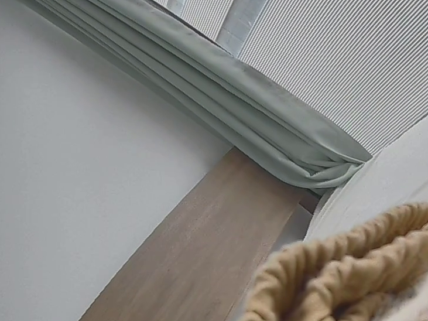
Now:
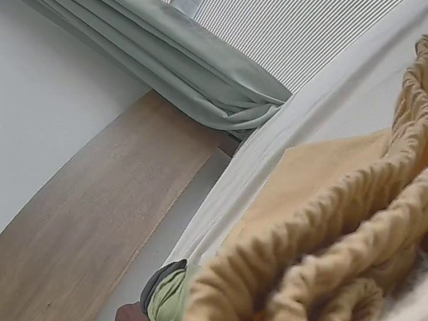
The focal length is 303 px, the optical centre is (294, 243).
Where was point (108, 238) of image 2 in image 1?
[205, 295]
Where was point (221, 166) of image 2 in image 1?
[304, 222]
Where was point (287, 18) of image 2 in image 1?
[367, 84]
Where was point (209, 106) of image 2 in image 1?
[291, 165]
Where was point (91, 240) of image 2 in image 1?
[190, 297]
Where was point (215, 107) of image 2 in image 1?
[297, 166]
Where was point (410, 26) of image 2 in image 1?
out of view
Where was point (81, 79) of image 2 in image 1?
[166, 136]
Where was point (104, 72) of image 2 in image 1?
[187, 130]
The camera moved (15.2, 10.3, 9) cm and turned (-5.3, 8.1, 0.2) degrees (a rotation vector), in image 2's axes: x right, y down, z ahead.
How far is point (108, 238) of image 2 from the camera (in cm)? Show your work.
Same point in image 1: (205, 295)
Lens distortion: too large to triangulate
Estimated depth ≈ 87.6 cm
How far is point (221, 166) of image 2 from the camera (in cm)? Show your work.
Same point in image 1: (304, 222)
Lens distortion: small
Corrected for the turn = (304, 222) rotated by (5.3, -8.1, -0.2) degrees = (261, 193)
Disparity in x = 261 − 221 = 40 px
Pixels from centre = 261 − 294 = -33 px
Depth = (focal length × move right − pixels from centre × move ahead) / disparity = (303 × 15.2 − (-33) × 9) / 40 = (4605.6 − (-297)) / 40 = 4902.6 / 40 = 122.6 cm
